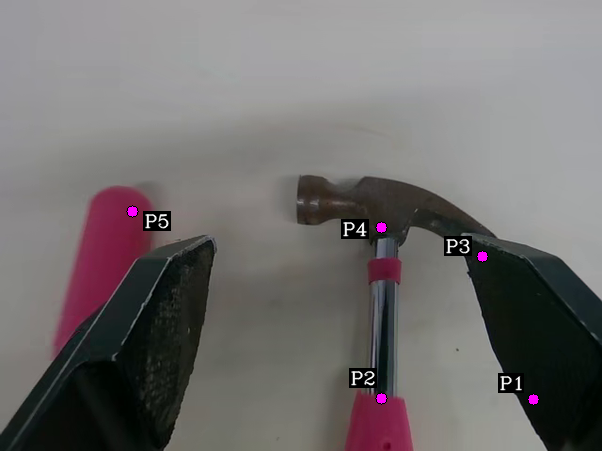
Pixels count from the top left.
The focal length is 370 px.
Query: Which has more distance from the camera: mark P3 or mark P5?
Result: mark P5
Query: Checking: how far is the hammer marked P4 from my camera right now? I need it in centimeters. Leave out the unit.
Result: 13.2
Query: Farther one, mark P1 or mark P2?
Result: mark P2
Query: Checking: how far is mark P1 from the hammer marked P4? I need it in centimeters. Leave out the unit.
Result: 7.1
